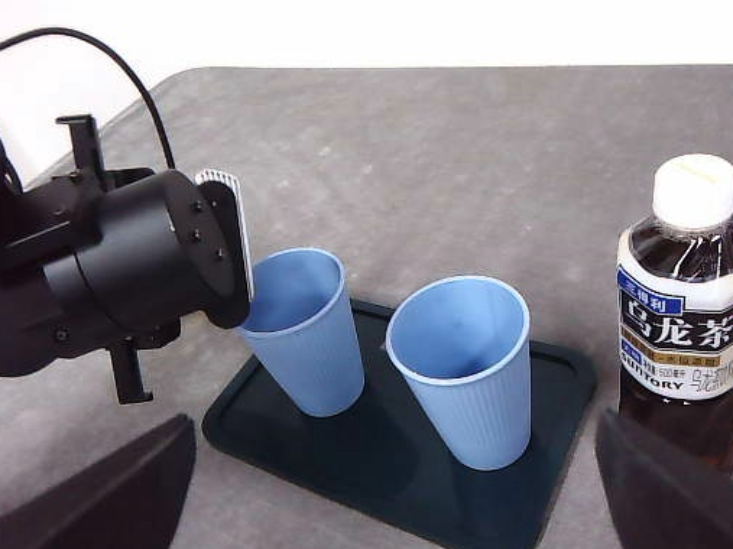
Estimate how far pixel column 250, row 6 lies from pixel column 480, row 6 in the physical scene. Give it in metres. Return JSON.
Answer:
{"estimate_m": 0.339}
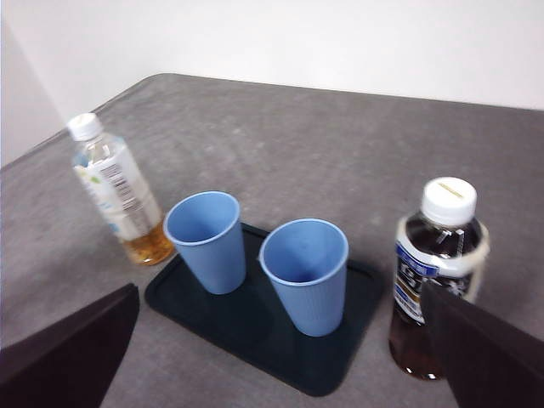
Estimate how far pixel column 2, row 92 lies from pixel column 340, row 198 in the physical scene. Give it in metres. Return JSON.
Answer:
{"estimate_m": 1.214}
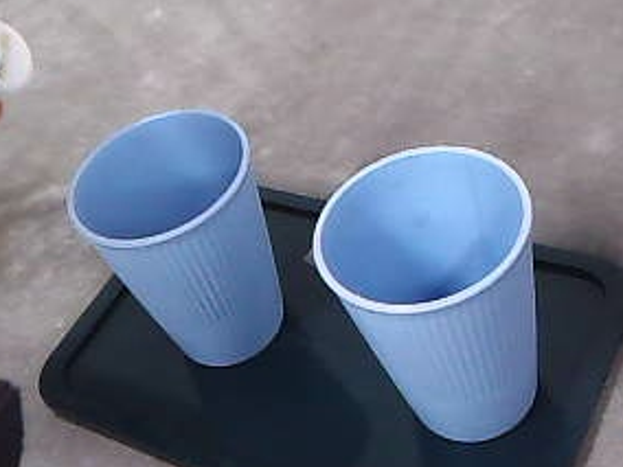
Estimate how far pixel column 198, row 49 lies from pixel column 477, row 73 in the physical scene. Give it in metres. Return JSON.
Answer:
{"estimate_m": 0.205}
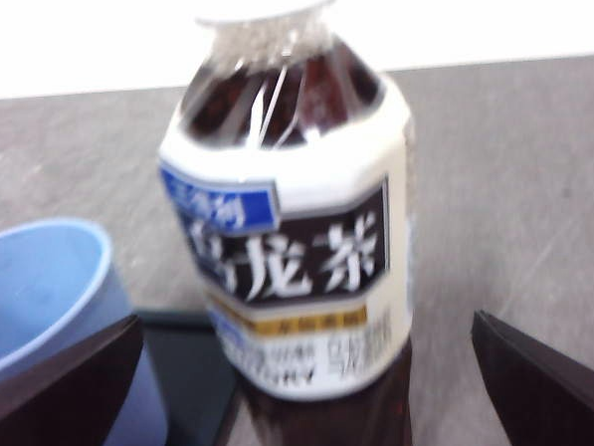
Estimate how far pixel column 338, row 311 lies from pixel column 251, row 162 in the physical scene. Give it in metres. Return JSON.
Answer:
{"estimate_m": 0.048}
